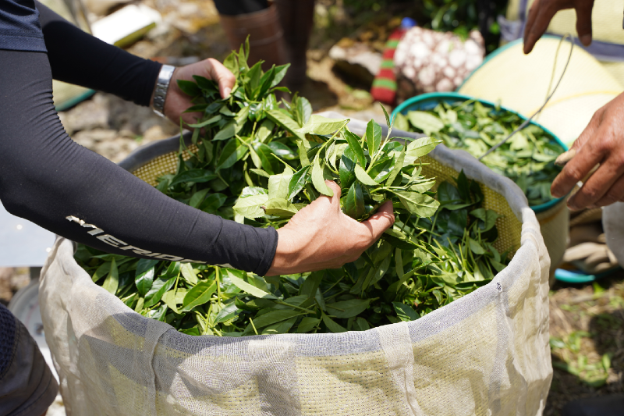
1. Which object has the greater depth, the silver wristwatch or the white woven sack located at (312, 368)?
The silver wristwatch is farther.
